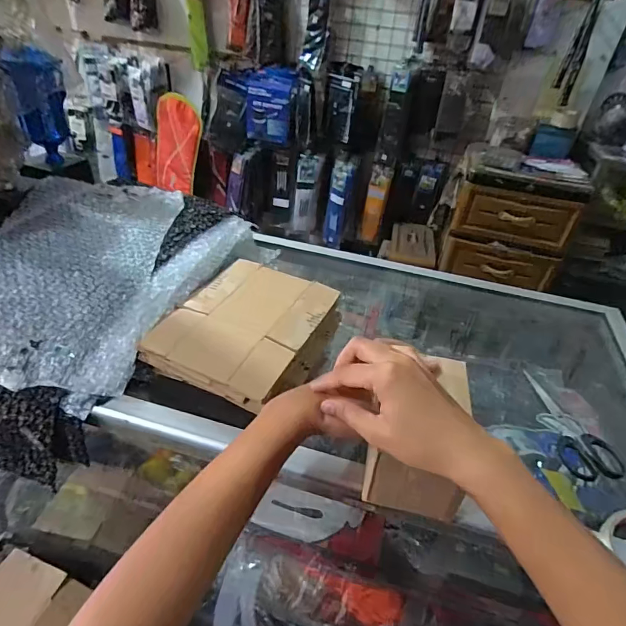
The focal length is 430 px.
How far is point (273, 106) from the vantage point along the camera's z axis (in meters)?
1.757

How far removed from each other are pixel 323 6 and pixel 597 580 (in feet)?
6.329

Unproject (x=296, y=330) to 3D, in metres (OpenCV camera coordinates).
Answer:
(-0.019, 0.020, 0.505)

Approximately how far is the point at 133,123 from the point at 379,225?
125.1 centimetres

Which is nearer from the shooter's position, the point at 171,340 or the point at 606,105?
the point at 171,340

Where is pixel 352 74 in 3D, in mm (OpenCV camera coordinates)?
(163, -978, 1747)

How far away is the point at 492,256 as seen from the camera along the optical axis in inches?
64.53

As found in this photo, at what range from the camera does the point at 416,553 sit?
0.490 metres

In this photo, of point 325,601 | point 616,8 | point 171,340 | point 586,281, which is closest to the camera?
point 171,340

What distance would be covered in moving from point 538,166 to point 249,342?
152.6cm

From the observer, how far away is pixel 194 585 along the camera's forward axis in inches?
11.37

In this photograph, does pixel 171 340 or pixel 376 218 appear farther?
pixel 376 218

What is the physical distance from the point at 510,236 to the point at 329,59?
1065 mm

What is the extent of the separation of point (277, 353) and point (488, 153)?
1.514 m

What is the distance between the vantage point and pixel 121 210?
24.96 inches

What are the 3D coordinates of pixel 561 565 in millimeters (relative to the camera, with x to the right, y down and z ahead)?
(143, 145, 245)

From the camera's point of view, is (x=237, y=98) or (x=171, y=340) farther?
(x=237, y=98)

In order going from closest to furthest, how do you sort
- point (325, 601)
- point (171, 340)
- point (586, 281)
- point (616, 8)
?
point (171, 340), point (325, 601), point (616, 8), point (586, 281)

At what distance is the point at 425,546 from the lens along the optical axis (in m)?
0.500

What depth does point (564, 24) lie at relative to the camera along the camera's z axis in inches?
58.91

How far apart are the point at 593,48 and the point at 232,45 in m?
1.441

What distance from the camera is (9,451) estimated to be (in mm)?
486

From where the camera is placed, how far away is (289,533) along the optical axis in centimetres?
52.4
